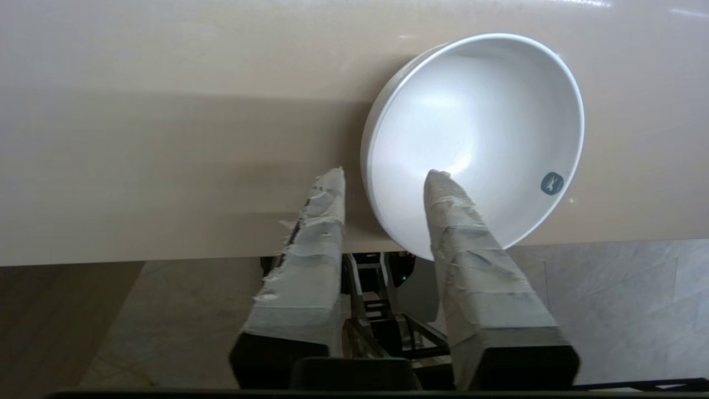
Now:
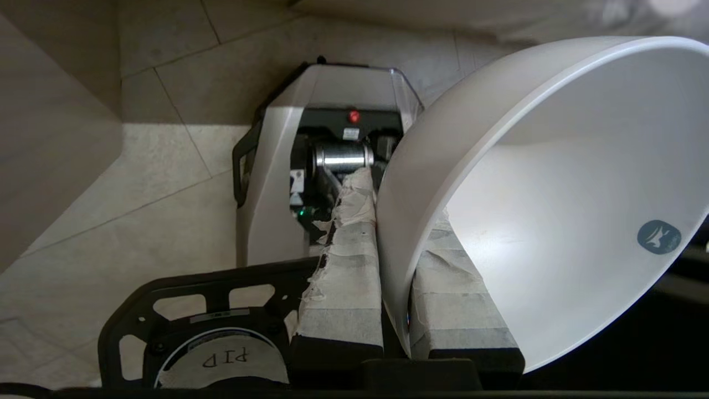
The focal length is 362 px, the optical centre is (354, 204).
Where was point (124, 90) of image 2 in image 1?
hidden
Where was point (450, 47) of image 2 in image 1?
hidden
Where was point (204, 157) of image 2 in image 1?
hidden
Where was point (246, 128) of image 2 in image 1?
hidden
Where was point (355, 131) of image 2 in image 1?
hidden
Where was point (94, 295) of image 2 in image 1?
[147, 325]
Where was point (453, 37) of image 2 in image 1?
hidden
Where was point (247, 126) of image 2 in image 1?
hidden
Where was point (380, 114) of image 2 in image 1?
hidden
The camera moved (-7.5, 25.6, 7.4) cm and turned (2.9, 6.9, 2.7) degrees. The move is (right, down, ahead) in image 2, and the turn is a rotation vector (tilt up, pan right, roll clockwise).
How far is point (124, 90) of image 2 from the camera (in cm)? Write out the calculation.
Match in image 1: hidden, so can't triangulate
Depth by eye ≈ 92.6 cm
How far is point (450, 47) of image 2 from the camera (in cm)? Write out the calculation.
Match in image 1: hidden, so can't triangulate
Depth by eye ≈ 120.4 cm
